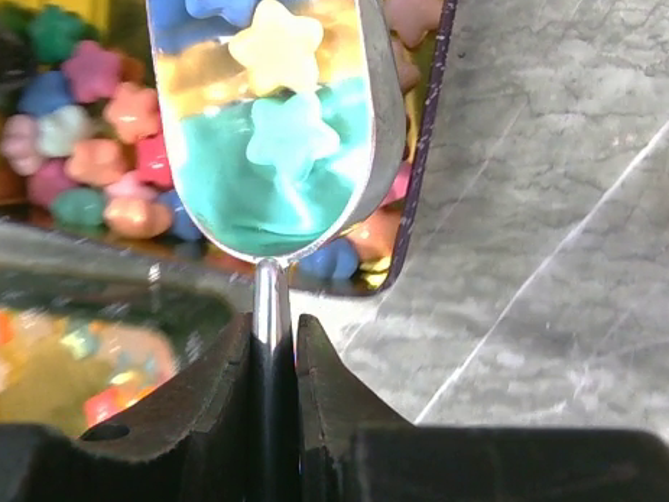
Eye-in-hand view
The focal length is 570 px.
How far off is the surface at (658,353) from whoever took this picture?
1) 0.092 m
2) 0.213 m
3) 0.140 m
2)

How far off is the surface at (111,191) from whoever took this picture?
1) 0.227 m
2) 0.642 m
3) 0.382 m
1)

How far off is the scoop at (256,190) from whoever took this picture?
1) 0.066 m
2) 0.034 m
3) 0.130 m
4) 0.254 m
3)

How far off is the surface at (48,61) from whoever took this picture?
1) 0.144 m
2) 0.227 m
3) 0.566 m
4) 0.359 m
2)

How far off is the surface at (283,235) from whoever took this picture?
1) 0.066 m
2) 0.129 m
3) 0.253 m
2)

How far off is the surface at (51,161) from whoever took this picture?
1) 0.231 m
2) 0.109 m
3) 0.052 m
1)

